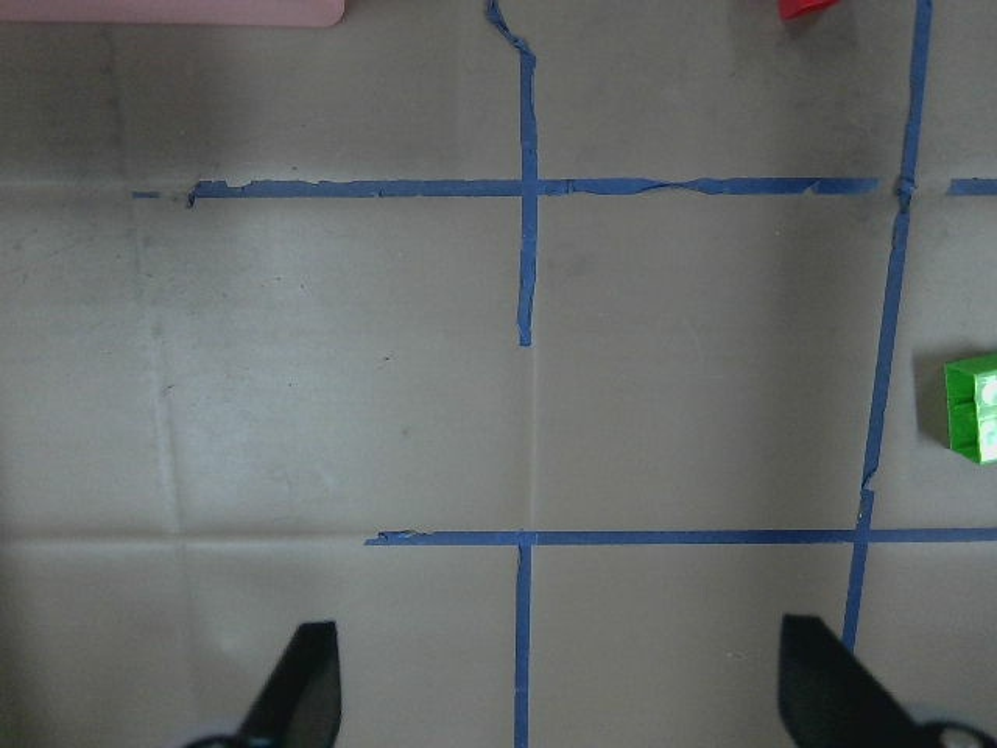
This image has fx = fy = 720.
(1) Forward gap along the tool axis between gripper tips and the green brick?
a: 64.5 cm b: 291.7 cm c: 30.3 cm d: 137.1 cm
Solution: c
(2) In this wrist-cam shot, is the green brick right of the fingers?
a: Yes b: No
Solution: a
